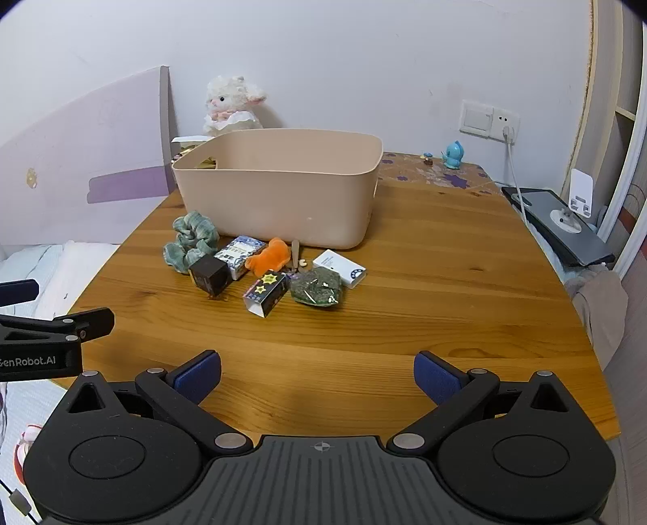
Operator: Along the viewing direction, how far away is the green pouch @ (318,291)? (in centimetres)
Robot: 32.9 centimetres
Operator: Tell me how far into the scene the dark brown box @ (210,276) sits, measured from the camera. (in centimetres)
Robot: 33.8 centimetres
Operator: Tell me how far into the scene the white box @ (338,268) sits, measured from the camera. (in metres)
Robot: 0.372 metres
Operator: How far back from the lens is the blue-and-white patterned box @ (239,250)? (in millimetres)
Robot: 387 millimetres
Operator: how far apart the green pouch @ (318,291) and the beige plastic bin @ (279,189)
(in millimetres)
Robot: 134 millimetres
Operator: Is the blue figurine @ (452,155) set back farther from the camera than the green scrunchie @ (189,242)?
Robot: yes
